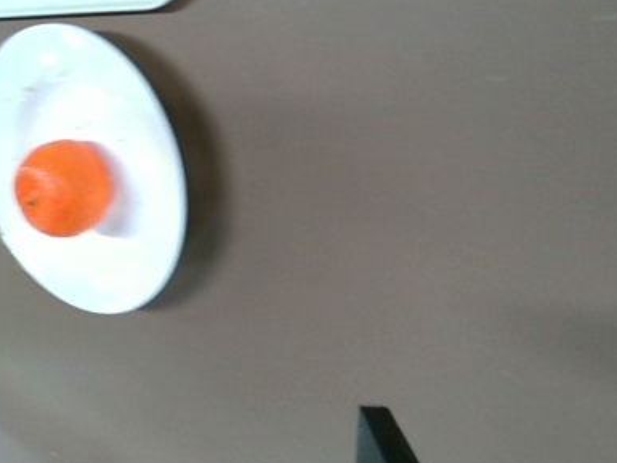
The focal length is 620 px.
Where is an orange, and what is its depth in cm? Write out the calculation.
Position in the image: (61, 181)
Opposite edges: (18, 203), (109, 173)
Size in the image = √((109 − 18)² + (203 − 173)²) = 96 px
Physical size ≈ 7.2 cm
Distance = focal length × physical size / size in the image = 620 × 7.2 / 96 = 46.5 cm
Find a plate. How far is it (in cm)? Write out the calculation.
Position in the image: (58, 82)
Opposite edges: (24, 31), (135, 308)
Size in the image = √((135 − 24)² + (308 − 31)²) = 298 px
Physical size ≈ 22.3 cm
Distance = focal length × physical size / size in the image = 620 × 22.3 / 298 = 46.4 cm
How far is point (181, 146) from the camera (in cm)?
44.6
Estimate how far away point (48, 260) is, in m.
0.538
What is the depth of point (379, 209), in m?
0.369
